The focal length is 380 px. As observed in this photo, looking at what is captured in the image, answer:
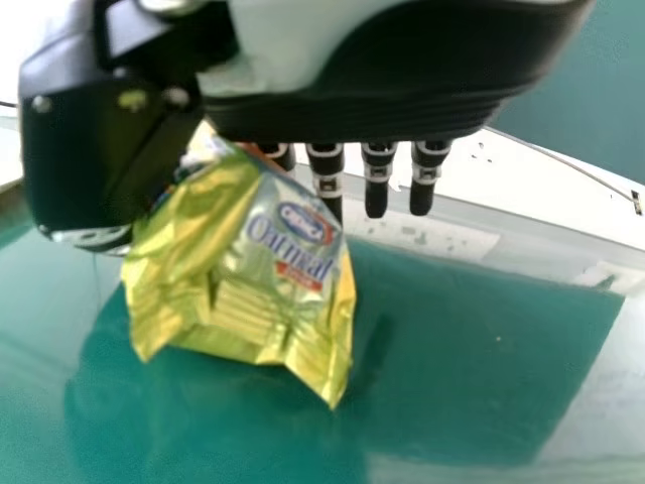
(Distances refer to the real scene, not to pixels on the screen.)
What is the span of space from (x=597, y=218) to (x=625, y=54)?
27.5cm

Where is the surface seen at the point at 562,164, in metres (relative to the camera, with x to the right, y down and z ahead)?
(0.315, -0.112, 0.490)

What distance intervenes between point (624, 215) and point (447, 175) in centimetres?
30.0

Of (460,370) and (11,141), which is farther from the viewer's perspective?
(11,141)

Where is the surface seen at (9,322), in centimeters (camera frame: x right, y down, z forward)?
(-11.5, 2.7, 9.8)

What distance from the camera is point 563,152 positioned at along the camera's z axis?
0.536 metres

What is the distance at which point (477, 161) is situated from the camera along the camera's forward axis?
0.455 meters

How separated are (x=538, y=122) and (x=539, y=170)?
9.6 cm

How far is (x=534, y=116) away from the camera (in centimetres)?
51.1

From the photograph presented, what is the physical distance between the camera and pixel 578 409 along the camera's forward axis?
121mm

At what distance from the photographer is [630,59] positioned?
1.492 ft

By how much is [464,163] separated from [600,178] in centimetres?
24.2

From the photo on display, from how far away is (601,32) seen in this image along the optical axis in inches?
17.36

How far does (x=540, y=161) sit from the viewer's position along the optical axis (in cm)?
48.2

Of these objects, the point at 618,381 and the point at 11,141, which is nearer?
the point at 618,381

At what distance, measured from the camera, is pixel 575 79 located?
0.479m

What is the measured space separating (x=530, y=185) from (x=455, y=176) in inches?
4.47

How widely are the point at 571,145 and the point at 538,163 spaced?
11.6 centimetres

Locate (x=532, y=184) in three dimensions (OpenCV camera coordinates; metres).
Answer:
(0.249, -0.077, 0.464)

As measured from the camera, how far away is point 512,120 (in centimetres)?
51.6
